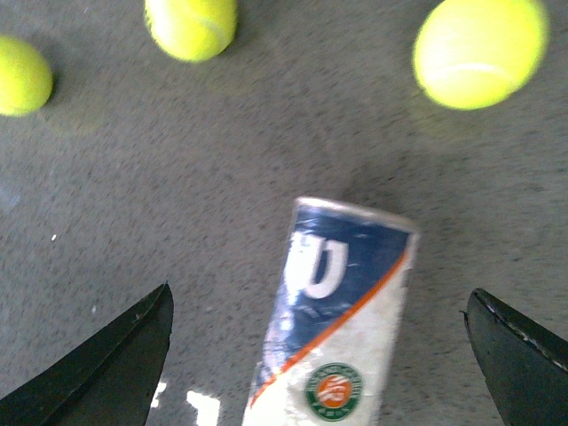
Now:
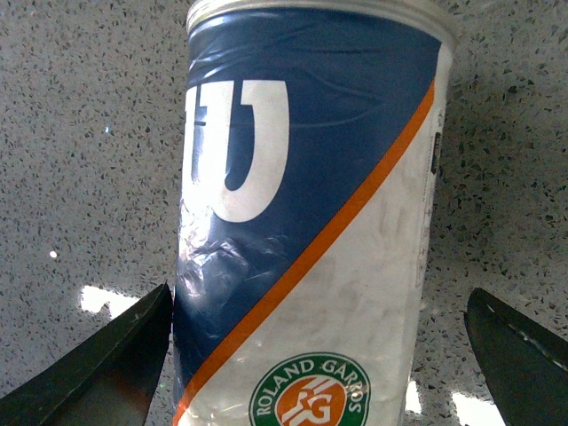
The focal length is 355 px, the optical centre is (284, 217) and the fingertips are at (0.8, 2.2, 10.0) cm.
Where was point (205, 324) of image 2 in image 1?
[292, 341]
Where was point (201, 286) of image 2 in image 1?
[292, 323]
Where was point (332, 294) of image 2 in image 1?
[352, 336]
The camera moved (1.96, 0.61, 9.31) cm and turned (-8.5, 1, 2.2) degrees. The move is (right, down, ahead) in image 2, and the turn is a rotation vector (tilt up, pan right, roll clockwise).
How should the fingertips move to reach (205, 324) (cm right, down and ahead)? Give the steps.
Same point in image 1: (292, 341)
Lens distortion: small
Without the rotation = (292, 341) rotated by (8.5, -1, -2.2) degrees = (289, 284)
Disparity in x = 289 - 205 = 84 px
Pixels from centre = 289 - 284 = 5 px
Depth = (focal length * move right - pixels from centre * move ahead) / disparity = (355 * 1.96 - 5 * 9.31) / 84 = (695.8 - 46.55) / 84 = 649.25 / 84 = 7.7 cm
Right of the camera = (x - centre x) * depth / focal length = (205 - 284) * 7.7 / 355 = -1.7 cm
Down from the camera = (y - centre y) * depth / focal length = (324 - 217) * 7.7 / 355 = 2.3 cm
Offset = (right, down, depth) - fingertips = (-1.7, 2.3, 7.7) - (0.8, 2.2, 10.0) = (-2.5, 0.1, -2.3) cm
Between the fingers? maybe
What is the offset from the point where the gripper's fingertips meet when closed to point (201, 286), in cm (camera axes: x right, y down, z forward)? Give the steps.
Same point in image 1: (292, 323)
Lens distortion: small
Without the rotation = (292, 323) rotated by (8.5, -1, -2.2) degrees = (289, 267)
Disparity in x = 289 - 201 = 88 px
Pixels from centre = 289 - 284 = 5 px
Depth = (focal length * move right - pixels from centre * move ahead) / disparity = (355 * 1.96 - 5 * 9.31) / 88 = (695.8 - 46.55) / 88 = 649.25 / 88 = 7.4 cm
Right of the camera = (x - centre x) * depth / focal length = (201 - 284) * 7.4 / 355 = -1.7 cm
Down from the camera = (y - centre y) * depth / focal length = (286 - 217) * 7.4 / 355 = 1.4 cm
Offset = (right, down, depth) - fingertips = (-1.7, 1.4, 7.4) - (0.8, 2.2, 10.0) = (-2.5, -0.8, -2.6) cm
Between the fingers? no
